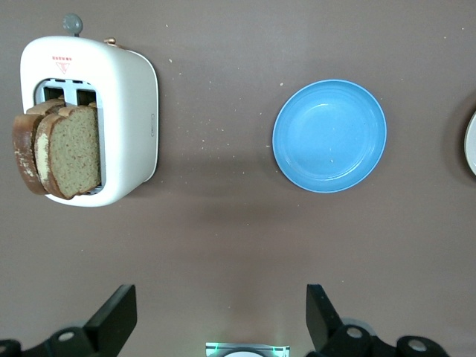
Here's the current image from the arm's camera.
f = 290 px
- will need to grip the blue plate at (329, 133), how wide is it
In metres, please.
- Around 0.198 m across.
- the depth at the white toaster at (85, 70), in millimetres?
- The depth is 348 mm.
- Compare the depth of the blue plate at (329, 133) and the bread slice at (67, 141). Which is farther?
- The blue plate is further away.
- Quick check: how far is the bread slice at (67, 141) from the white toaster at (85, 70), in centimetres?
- Close to 9.1 cm.
